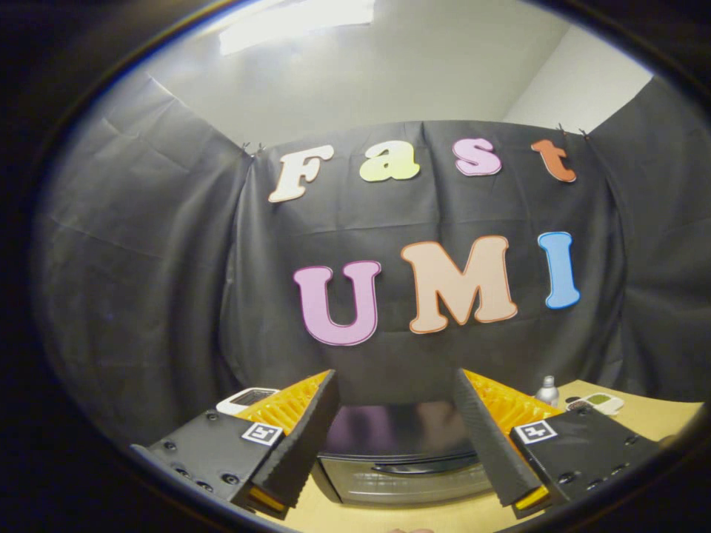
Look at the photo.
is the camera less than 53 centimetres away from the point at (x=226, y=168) No
